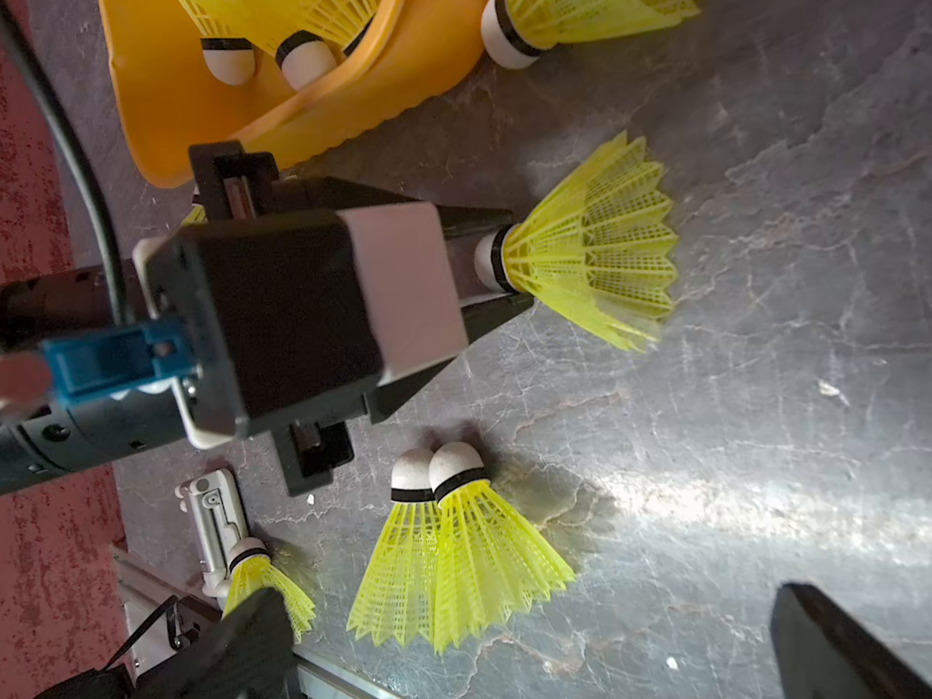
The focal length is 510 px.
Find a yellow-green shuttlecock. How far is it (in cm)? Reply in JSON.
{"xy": [586, 255], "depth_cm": 17.7}
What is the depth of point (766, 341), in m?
0.17
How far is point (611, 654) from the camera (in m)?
0.23
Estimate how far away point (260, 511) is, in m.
0.40
